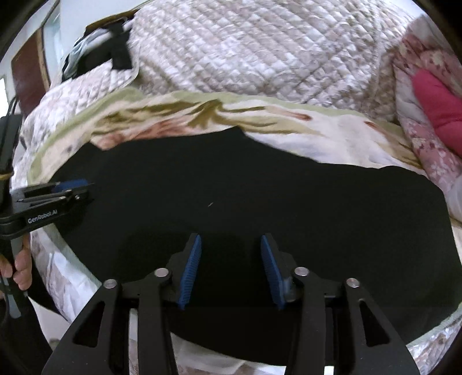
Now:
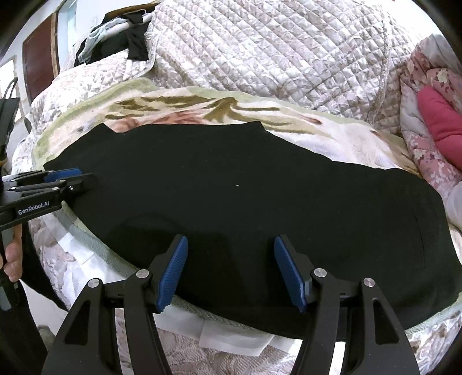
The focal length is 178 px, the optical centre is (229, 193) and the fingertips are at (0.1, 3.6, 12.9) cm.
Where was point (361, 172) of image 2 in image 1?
[351, 173]
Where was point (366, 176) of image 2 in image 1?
[356, 177]
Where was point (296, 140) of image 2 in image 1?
[280, 142]
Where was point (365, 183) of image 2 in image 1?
[356, 183]
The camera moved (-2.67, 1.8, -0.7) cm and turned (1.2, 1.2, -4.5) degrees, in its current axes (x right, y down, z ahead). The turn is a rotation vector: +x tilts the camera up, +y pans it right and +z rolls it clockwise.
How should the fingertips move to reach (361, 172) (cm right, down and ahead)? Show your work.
Match in image 1: (351, 173)
Lens distortion: too large to triangulate
Depth ≈ 16.5 cm
Right of the camera ≈ 15.4 cm
Down from the camera ≈ -2.5 cm
Offset = (right, down, depth) − fingertips = (15.4, -2.5, 16.5) − (0.1, 3.6, 12.9) = (15.3, -6.1, 3.6) cm
Is that point where the fingertips would close? no
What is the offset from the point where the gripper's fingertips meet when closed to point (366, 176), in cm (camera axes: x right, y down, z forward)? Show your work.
Match in image 1: (356, 177)
Lens distortion: too large to triangulate
Depth ≈ 15.7 cm
Right of the camera ≈ 15.5 cm
Down from the camera ≈ -1.9 cm
Offset = (right, down, depth) − fingertips = (15.5, -1.9, 15.7) − (0.1, 3.6, 12.9) = (15.4, -5.5, 2.8) cm
Is that point where the fingertips would close? no
